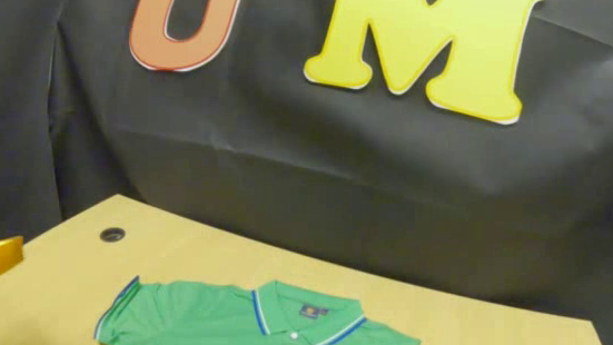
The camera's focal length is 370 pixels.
Estimate depth: point column 576, row 252. In cm, please. A rough figure will do.

48 cm

Point column 194, row 324 and point column 366, row 49: which of them is farther from the lens?

Point column 366, row 49

Depth-wise, point column 238, row 27 or point column 601, row 97: which comes first?

Point column 601, row 97

In this picture, how far from the camera is point column 107, row 256? In cm, please. A rough figure will do.

59 cm

Distance of point column 314, row 185 from the lens? In cm, please. A rough figure will do.

63 cm

